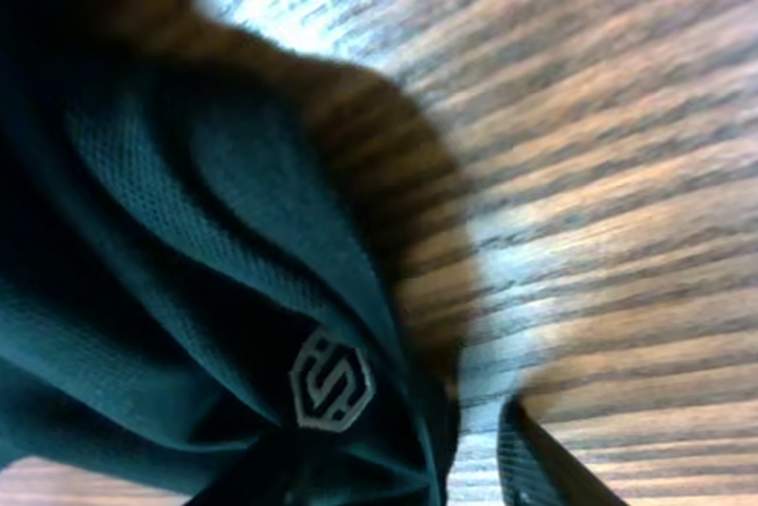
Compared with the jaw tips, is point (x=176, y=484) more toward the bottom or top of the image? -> bottom
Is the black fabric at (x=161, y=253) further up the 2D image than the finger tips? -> yes
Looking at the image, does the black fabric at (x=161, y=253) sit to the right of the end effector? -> no
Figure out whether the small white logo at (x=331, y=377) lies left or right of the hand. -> left
